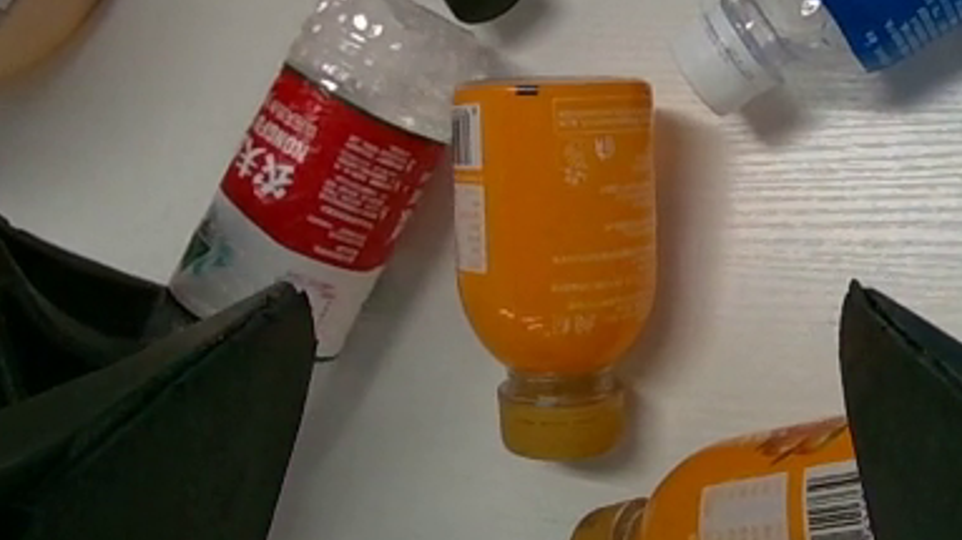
> Compared with panning right, does panning the camera left carry less or more chance of the white cap at (x=719, y=61) blocking the middle of the view?
less
> Is it false that the white cap at (x=719, y=61) sits right of the photo's centre?
no
